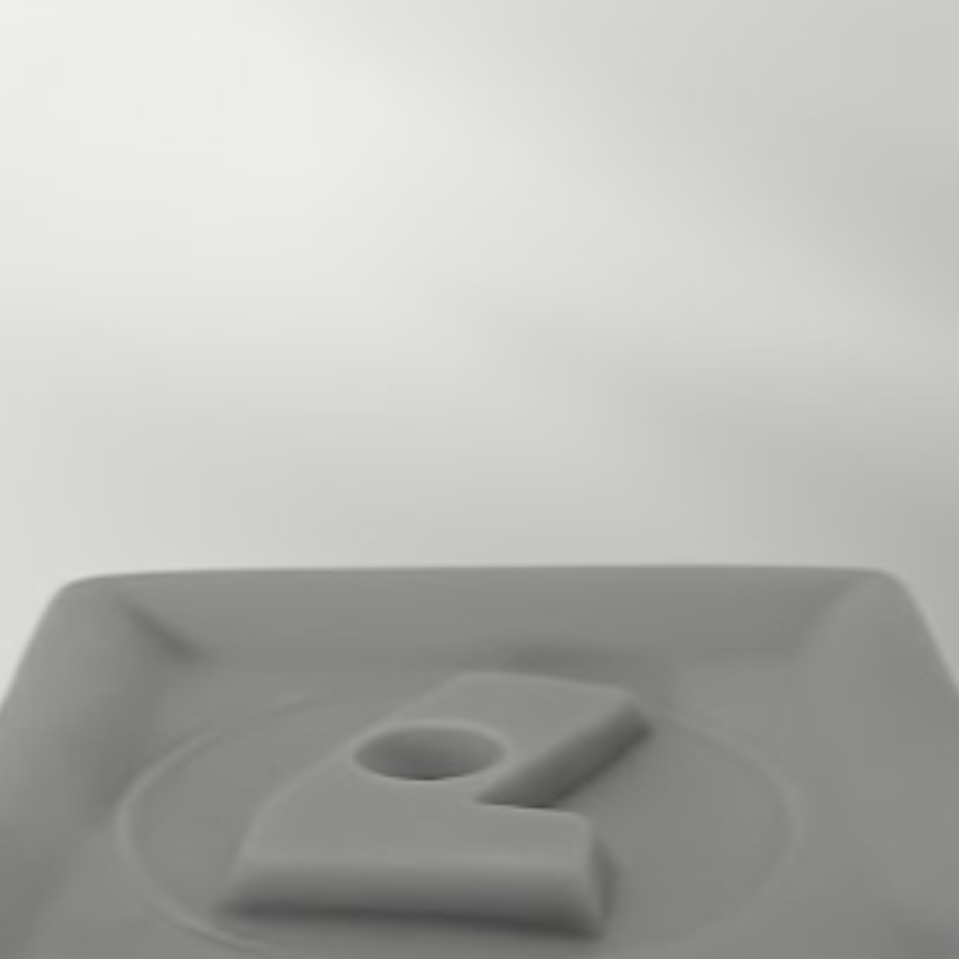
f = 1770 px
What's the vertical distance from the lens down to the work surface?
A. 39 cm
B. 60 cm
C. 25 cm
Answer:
C
